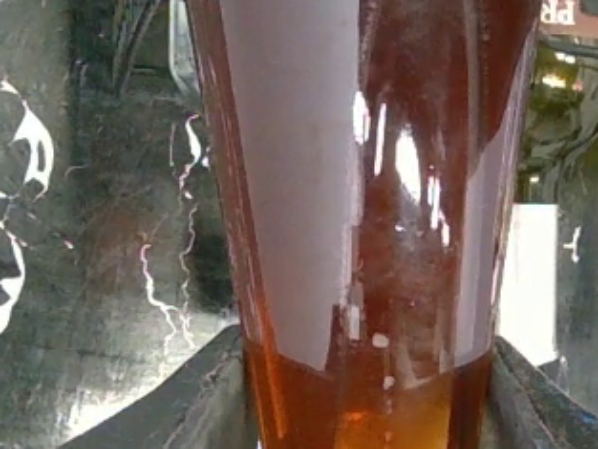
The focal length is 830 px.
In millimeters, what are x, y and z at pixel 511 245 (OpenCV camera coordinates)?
(74, 7, 284)

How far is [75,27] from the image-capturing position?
0.300m

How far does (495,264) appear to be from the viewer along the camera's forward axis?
0.403 feet

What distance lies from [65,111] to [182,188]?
4.8cm

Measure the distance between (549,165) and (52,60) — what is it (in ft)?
0.583

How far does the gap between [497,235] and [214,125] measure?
0.044 m

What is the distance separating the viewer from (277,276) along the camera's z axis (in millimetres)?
117

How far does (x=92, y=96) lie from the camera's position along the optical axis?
302 mm

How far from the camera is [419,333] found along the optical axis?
0.116m

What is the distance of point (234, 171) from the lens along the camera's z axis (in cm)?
11.9

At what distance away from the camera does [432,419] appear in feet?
0.390

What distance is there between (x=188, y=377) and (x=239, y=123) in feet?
0.121

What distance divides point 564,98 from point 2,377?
0.708 feet

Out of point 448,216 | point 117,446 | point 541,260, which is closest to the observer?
point 117,446

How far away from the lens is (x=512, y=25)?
0.113 m

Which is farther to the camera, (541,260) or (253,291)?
(541,260)

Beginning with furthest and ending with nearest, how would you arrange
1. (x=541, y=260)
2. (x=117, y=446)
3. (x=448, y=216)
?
(x=541, y=260) > (x=448, y=216) > (x=117, y=446)

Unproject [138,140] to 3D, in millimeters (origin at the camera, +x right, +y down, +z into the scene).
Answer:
(-57, -30, 307)

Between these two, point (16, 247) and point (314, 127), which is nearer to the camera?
point (314, 127)

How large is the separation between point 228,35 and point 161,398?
0.164 ft

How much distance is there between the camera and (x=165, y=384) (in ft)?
0.385

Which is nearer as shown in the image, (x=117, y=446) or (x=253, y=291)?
(x=117, y=446)

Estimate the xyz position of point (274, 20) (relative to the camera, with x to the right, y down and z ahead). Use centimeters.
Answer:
(-0.3, -2.7, 11.1)
